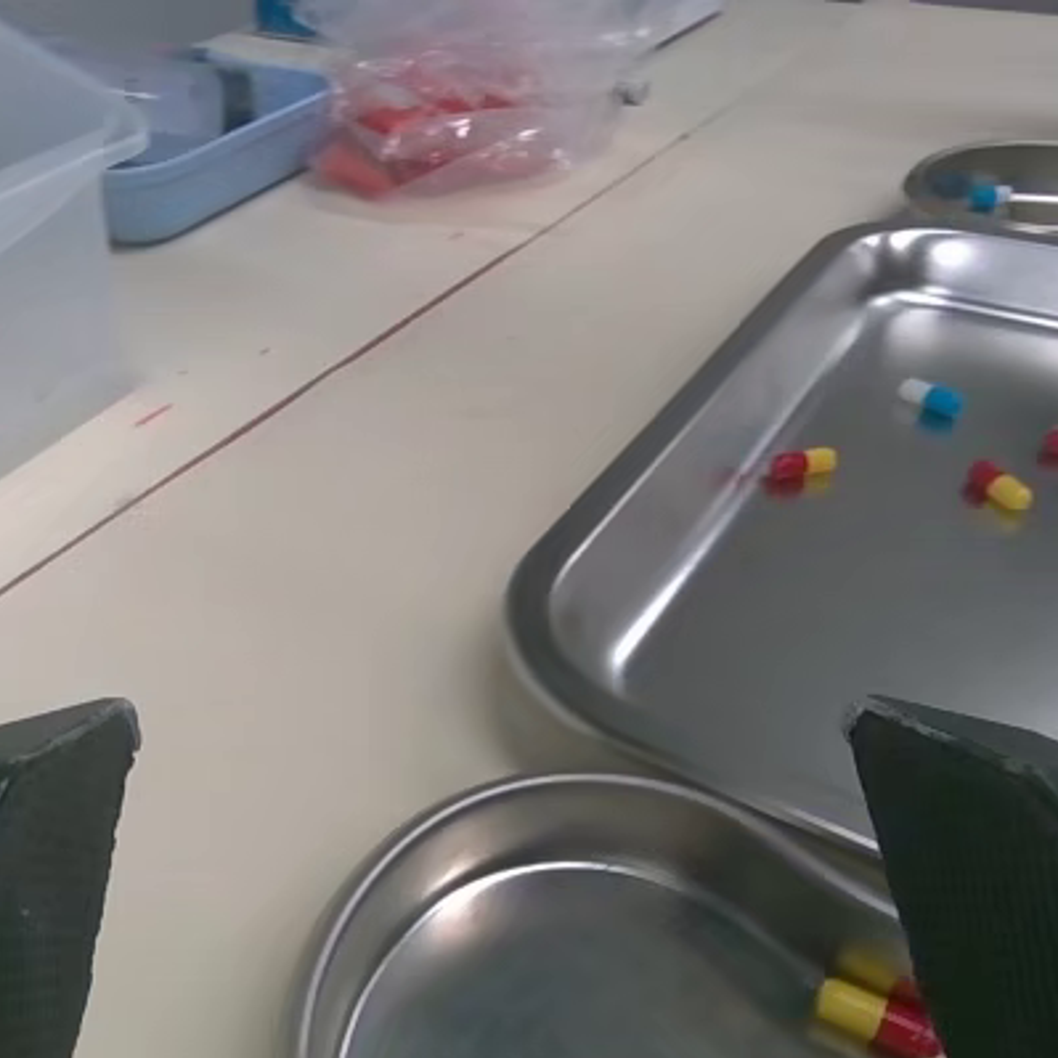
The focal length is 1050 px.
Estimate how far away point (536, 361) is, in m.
0.364
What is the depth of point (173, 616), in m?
0.275
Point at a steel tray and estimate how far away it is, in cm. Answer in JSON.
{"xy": [704, 616], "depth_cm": 26.5}
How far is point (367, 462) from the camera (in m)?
0.323
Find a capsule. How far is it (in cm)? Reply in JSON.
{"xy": [993, 483], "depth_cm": 29.4}
